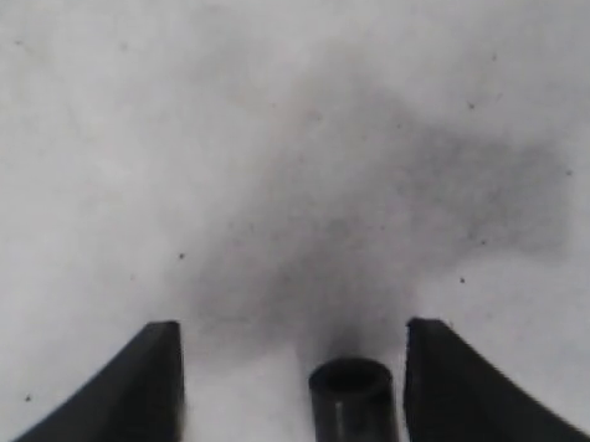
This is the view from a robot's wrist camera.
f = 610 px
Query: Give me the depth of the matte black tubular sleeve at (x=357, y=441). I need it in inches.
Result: 5.0 in
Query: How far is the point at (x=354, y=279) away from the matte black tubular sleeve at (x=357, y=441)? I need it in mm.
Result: 33 mm
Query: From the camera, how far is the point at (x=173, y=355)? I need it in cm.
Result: 10.8 cm
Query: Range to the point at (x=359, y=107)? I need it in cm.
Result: 12.6 cm
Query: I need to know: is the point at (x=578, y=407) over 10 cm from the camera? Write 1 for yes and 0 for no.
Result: 1
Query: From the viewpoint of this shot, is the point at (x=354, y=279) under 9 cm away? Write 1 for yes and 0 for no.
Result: 0
